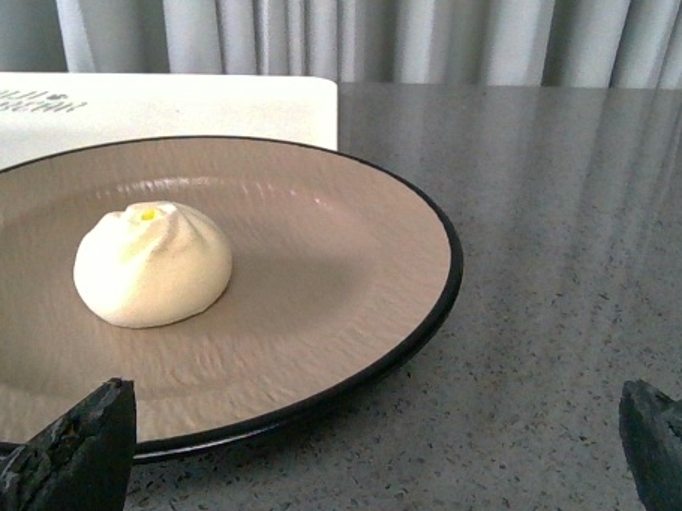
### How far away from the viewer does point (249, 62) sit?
It's 63.6 cm away.

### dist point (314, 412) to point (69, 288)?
14.4 cm

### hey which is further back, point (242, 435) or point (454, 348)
My answer is point (454, 348).

